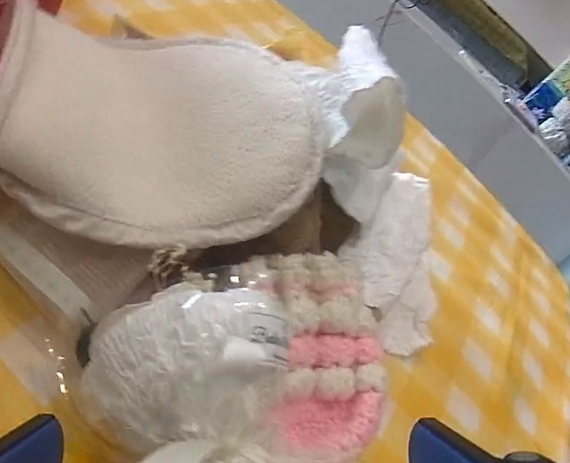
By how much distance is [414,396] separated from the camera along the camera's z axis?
0.957ft

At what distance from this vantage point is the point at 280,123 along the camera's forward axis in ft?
0.76

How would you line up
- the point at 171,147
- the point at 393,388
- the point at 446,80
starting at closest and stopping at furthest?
the point at 171,147 → the point at 393,388 → the point at 446,80

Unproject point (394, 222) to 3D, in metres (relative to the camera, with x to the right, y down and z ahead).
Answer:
(0.061, -0.006, 0.299)

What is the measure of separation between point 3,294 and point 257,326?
0.11m

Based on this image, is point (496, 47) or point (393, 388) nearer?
point (393, 388)

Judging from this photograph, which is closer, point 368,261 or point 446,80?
point 368,261

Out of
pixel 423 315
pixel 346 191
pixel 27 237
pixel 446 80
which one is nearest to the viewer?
pixel 27 237

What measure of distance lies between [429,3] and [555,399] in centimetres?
165.4

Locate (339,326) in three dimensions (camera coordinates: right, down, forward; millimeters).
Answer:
(24, 41, 230)

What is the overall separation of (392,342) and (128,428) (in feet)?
0.61

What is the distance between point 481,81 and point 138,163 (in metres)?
1.57

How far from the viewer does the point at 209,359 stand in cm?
14.7

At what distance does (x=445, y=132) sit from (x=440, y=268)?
136.0 centimetres

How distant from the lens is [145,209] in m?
0.20

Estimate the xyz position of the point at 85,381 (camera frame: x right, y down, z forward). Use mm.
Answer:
(-66, 49, 165)

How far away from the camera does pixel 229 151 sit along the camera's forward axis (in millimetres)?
220

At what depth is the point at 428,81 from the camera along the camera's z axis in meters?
1.61

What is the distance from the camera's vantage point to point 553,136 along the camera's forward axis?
1614mm

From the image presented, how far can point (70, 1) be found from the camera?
0.34 meters

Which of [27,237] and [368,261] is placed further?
[368,261]

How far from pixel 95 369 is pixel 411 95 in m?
1.63

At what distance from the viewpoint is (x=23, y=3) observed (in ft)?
0.60
